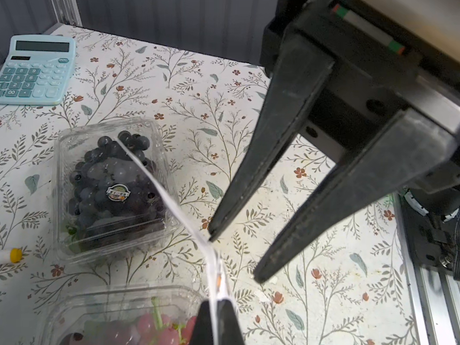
Q: Any idea how wide the blue calculator is?
[a] 7.0 inches
[b] 4.9 inches
A: [b] 4.9 inches
Q: How far into the scene is the blueberry box at [111, 213], counting from the camera?
[a] 8.7 inches
[b] 12.2 inches
A: [b] 12.2 inches
